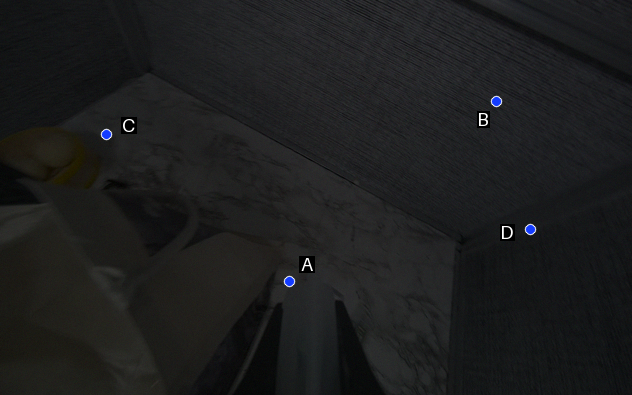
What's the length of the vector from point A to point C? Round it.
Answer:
24 in
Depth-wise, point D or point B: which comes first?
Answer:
point B
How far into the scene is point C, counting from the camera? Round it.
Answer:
24 in
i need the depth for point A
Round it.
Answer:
21 in
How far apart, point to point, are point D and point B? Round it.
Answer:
13 in
